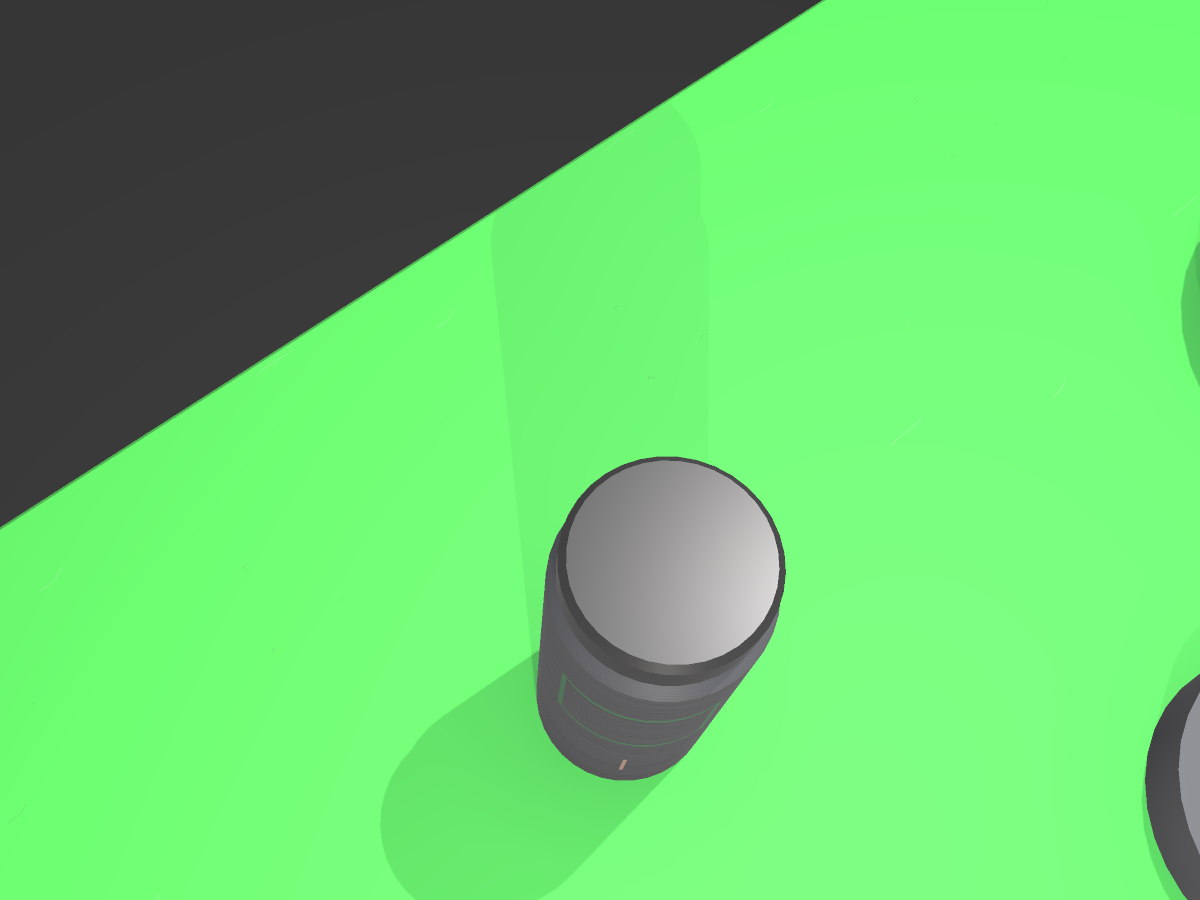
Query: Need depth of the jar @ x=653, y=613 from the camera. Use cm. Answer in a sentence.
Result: The camera is separated from the jar @ x=653, y=613 by 29.1 centimetres.
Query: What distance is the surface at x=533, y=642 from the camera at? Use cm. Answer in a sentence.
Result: The surface at x=533, y=642 appears at a camera distance of 44.1 centimetres.
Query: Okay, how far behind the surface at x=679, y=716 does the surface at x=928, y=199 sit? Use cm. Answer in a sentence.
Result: The front-to-back separation from the surface at x=679, y=716 back to the surface at x=928, y=199 is 20.6 centimetres.
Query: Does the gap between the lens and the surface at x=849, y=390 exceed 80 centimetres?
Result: No
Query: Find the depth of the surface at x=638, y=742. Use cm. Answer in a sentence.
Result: The z-distance from the camera to the surface at x=638, y=742 is 35.3 centimetres.
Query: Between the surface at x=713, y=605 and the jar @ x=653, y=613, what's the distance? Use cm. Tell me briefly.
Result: Straight-line distance, the surface at x=713, y=605 to the jar @ x=653, y=613: 1.4 centimetres.
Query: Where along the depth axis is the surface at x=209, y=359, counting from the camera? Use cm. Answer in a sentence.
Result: The z-distance from the camera to the surface at x=209, y=359 is 149.8 centimetres.
